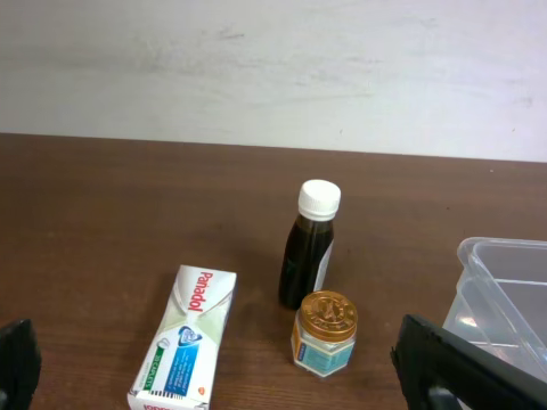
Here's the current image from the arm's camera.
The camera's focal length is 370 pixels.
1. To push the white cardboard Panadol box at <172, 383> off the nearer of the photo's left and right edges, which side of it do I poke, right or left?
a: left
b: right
b: right
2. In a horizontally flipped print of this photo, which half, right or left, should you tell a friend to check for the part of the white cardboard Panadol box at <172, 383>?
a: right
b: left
a: right
